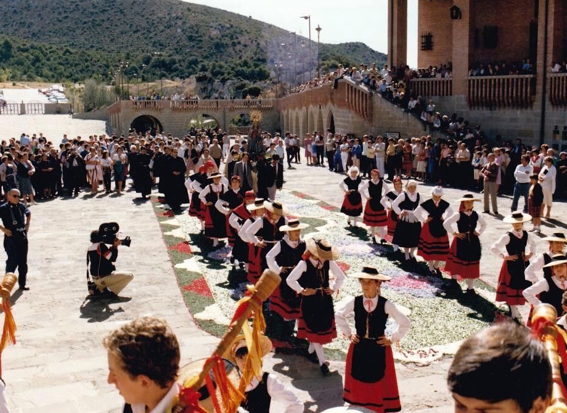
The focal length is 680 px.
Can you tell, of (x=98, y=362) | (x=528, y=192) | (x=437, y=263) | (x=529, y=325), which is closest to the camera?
(x=529, y=325)

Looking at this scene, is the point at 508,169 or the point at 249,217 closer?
the point at 249,217

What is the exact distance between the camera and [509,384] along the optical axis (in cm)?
176

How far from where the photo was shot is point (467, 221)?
10.3 meters

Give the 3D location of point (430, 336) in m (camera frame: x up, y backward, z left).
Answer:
(-1.67, -8.63, -1.88)

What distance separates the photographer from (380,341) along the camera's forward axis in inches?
236

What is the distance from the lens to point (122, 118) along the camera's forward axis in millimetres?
55379

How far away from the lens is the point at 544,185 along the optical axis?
51.0 feet

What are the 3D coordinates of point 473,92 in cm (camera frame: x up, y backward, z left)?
(436, -2596, -727)

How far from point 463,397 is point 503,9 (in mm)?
29371

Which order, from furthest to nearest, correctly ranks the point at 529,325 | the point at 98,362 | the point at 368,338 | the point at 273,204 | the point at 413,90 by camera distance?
the point at 413,90 > the point at 273,204 > the point at 98,362 > the point at 368,338 > the point at 529,325

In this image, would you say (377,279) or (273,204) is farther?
(273,204)

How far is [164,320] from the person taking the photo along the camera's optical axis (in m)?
2.60

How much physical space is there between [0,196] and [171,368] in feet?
63.3

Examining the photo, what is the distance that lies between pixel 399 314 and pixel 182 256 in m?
7.69

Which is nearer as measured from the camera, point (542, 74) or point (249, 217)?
point (249, 217)

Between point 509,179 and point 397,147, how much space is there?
4.42 m

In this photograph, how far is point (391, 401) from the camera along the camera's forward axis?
606 centimetres

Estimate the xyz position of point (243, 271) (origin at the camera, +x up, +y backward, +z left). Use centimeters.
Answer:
(-115, -1192, 70)

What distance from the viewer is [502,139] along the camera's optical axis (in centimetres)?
2526

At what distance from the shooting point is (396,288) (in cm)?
1073

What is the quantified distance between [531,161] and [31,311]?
13619mm

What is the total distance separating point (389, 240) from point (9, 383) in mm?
8307
